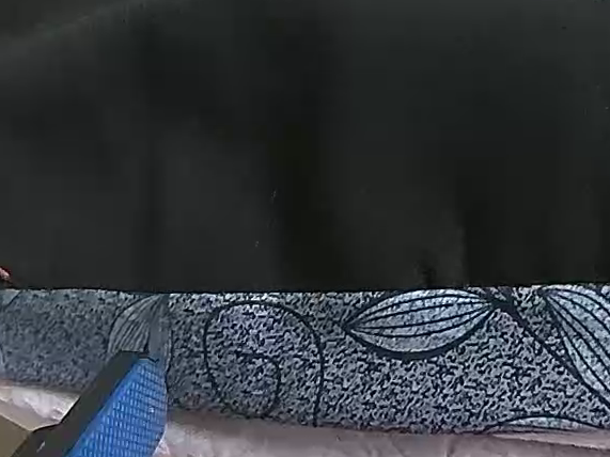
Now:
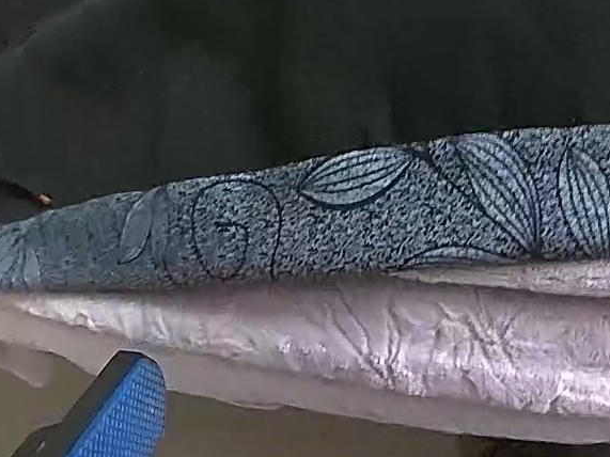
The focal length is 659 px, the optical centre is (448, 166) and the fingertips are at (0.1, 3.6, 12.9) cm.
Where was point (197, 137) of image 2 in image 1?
[205, 234]
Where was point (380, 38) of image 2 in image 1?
[453, 156]
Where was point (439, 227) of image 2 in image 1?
[527, 393]
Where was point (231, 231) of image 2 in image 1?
[257, 364]
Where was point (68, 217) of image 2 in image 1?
[37, 305]
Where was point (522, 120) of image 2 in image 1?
out of view
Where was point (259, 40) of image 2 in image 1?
[287, 129]
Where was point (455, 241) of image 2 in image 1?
[546, 411]
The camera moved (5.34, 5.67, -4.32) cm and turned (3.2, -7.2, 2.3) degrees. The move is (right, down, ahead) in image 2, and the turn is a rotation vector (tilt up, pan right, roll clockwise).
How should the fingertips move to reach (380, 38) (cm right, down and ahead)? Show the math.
Same point in image 1: (453, 156)
Lens distortion: small
With the camera's turn undone = (453, 156) rotated by (-3.2, 7.2, -2.3) degrees = (537, 191)
Shift in x = 537 - 380 = 157 px
Pixels from centre = 537 - 448 = 89 px
Depth = (focal length * move right - pixels from centre * move ahead) / shift = (659 * 5.34 - 89 * (-4.32)) / 157 = (3519.06 - (-384.48)) / 157 = 3903.54 / 157 = 24.9 cm
Right of the camera = (x - centre x) * depth / focal length = (380 - 448) * 24.9 / 659 = -2.6 cm
Down from the camera = (y - centre y) * depth / focal length = (38 - 166) * 24.9 / 659 = -4.8 cm
Offset = (right, down, depth) - fingertips = (-2.6, -4.8, 24.9) - (0.1, 3.6, 12.9) = (-2.7, -8.4, 12.0) cm
Between the fingers? no
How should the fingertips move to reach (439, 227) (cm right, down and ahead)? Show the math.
Same point in image 1: (527, 393)
Lens distortion: small
With the camera's turn undone = (527, 393) rotated by (-3.2, 7.2, -2.3) degrees = (626, 436)
Shift in y = 436 - 227 = 209 px
Pixels from centre = 436 - 166 = 270 px
Depth = (focal length * move down - pixels from centre * move ahead) / shift = (659 * 5.67 - 270 * (-4.32)) / 209 = (3736.53 - (-1166.4)) / 209 = 4902.93 / 209 = 23.5 cm
Right of the camera = (x - centre x) * depth / focal length = (439 - 448) * 23.5 / 659 = -0.3 cm
Down from the camera = (y - centre y) * depth / focal length = (227 - 166) * 23.5 / 659 = 2.2 cm
Offset = (right, down, depth) - fingertips = (-0.3, 2.2, 23.5) - (0.1, 3.6, 12.9) = (-0.4, -1.4, 10.6) cm
Between the fingers? no
